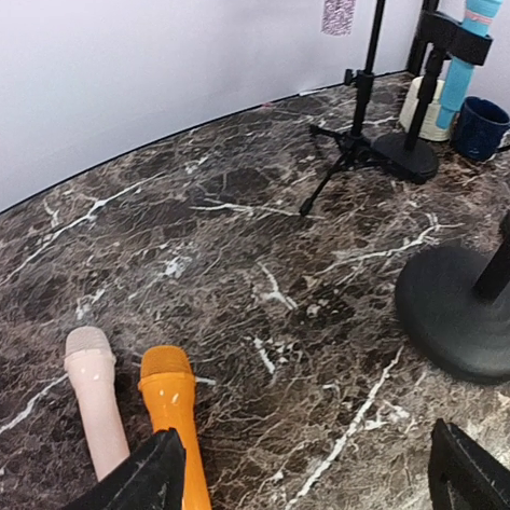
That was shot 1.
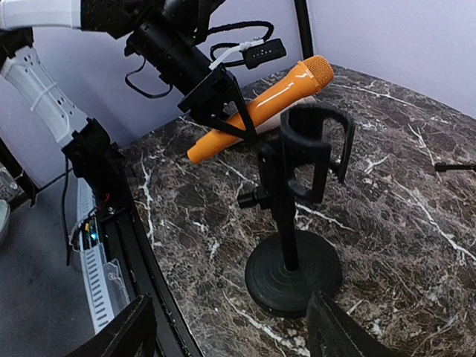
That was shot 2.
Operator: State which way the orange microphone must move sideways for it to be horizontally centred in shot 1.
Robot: right
